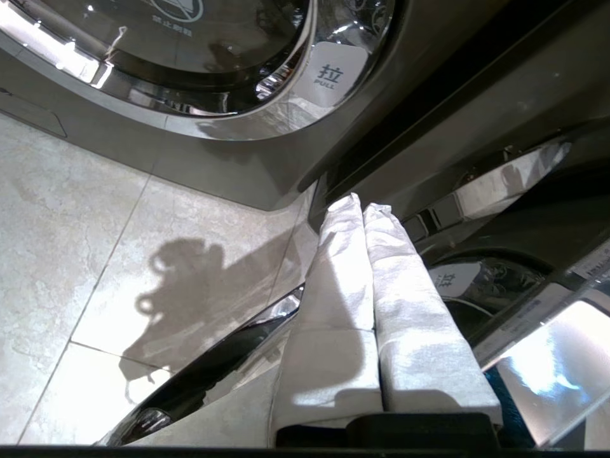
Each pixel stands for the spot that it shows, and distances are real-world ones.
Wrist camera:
1. Distance of pixel (273, 214) relative to pixel (87, 84)?
roughly 510 millimeters
2. For this image, determine the depth of pixel (352, 79).
roughly 409 millimeters
3. So how far away from us is pixel (273, 214) in this picture?
roughly 991 millimeters
4. Say the depth of pixel (153, 76).
roughly 535 millimeters
5. From the camera, how far is pixel (127, 229)?
roughly 893 millimeters
